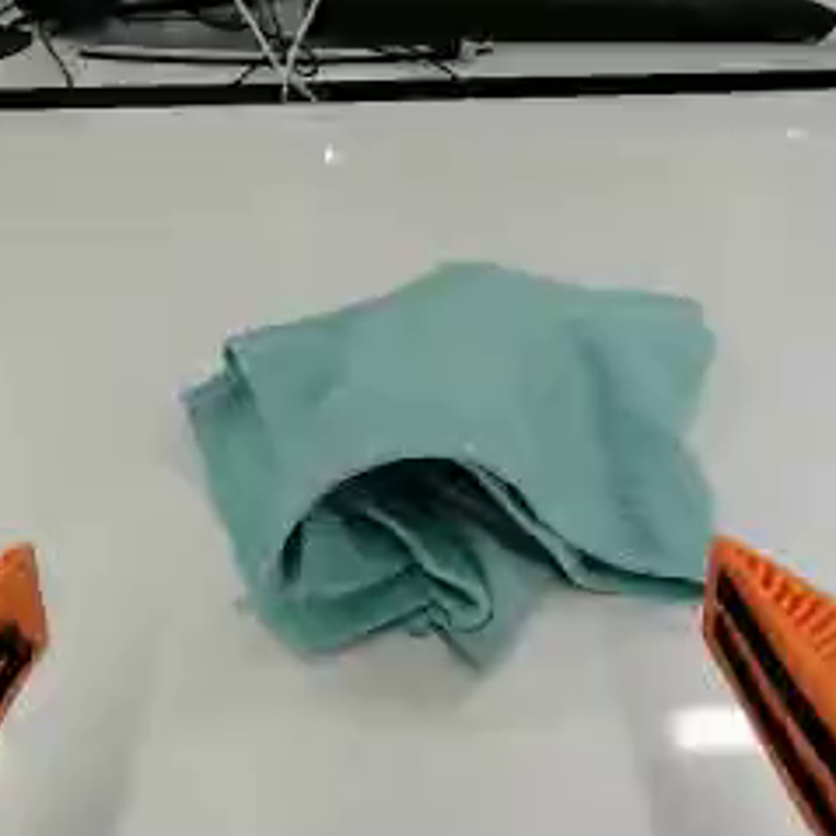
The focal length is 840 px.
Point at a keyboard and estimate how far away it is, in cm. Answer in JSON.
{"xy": [376, 5], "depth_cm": 67.3}
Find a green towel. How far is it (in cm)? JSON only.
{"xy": [435, 449], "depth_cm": 24.9}
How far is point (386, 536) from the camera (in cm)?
26.6
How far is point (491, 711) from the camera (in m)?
0.252
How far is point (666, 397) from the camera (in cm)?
31.8
